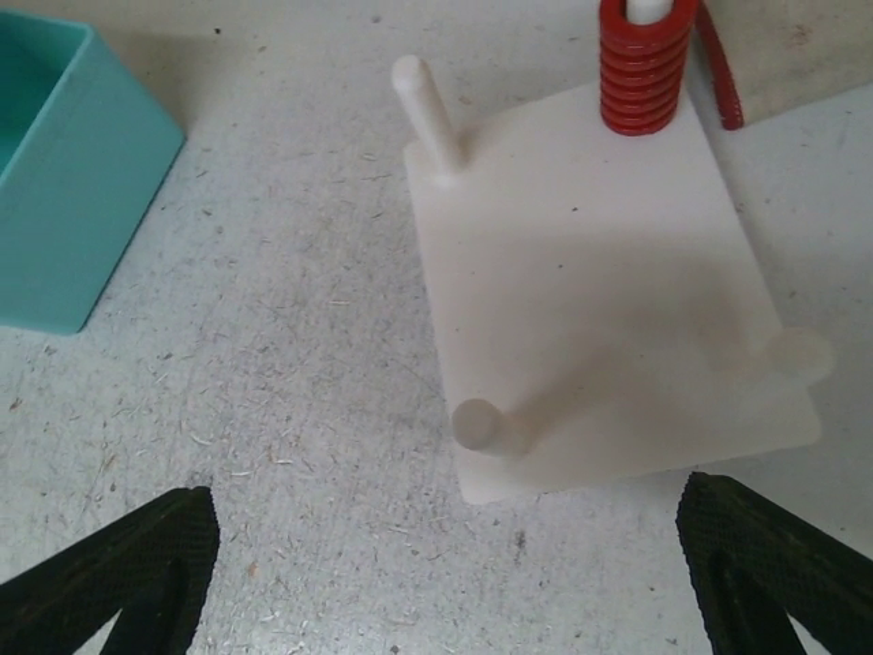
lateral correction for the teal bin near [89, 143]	left
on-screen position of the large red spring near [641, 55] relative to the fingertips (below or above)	above
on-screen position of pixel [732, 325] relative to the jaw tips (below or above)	above
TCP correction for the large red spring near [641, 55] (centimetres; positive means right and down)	[+6.5, -7.4]
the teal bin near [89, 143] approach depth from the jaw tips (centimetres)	19.3
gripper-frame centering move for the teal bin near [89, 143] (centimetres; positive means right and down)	[-17.1, -3.6]
